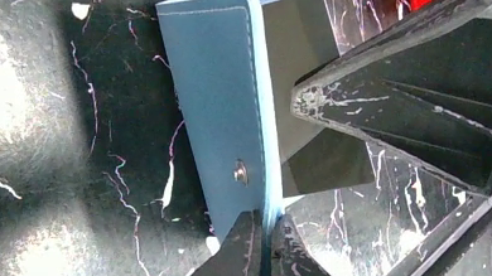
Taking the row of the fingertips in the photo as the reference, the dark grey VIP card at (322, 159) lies above it.
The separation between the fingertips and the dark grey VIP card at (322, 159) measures 2.5 in.
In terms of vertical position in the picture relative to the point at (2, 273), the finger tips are further up.
